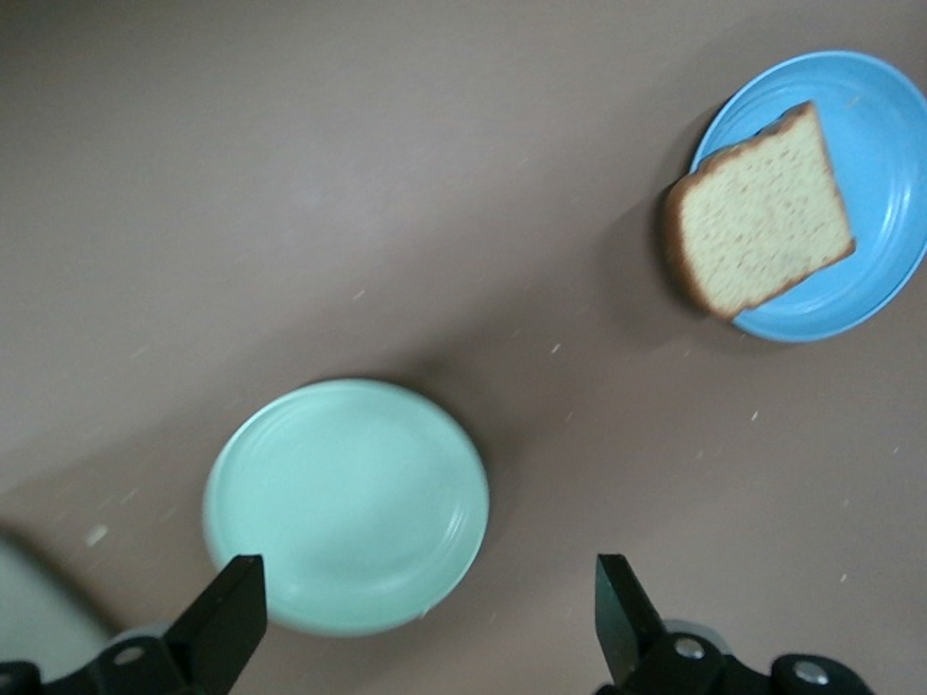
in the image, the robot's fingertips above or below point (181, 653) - above
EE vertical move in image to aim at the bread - up
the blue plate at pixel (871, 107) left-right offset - right: 299 mm
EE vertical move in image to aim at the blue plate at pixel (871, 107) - up
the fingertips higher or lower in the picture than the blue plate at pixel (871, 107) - lower
